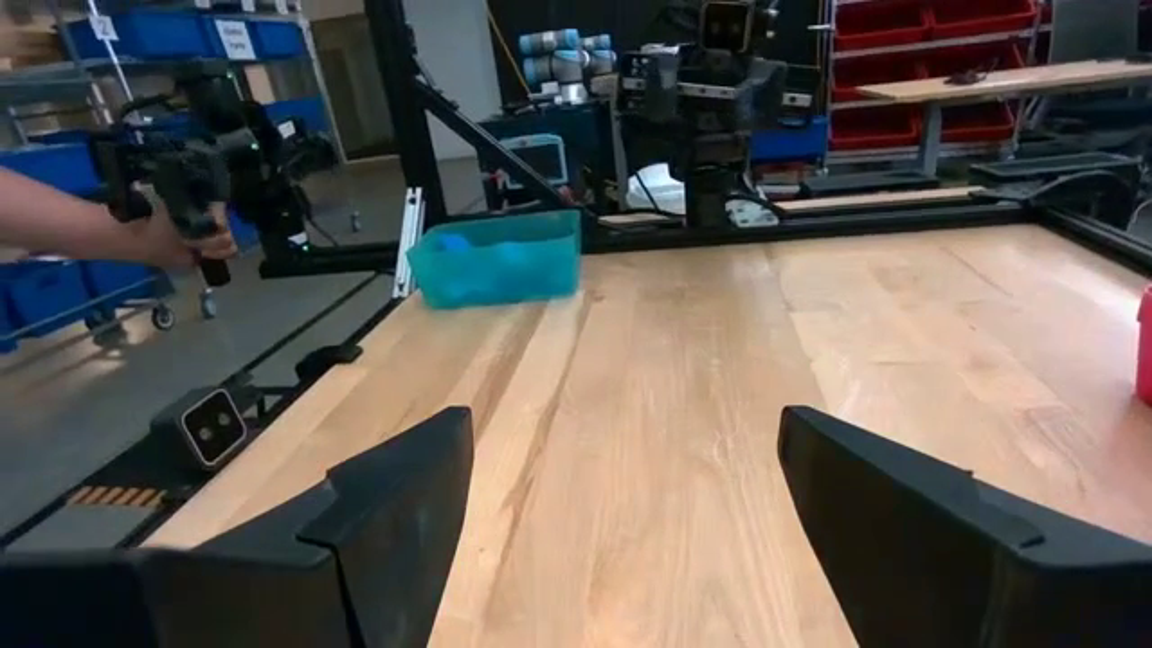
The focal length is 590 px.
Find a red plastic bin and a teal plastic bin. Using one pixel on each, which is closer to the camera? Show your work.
Red plastic bin: at (886, 29), depth: about 353.0 cm
Teal plastic bin: at (494, 261), depth: about 61.5 cm
Compare the depths: 61.5 < 353.0
Answer: teal plastic bin
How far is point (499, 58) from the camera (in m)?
3.604
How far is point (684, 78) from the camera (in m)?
0.540
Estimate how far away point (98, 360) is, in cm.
261.4
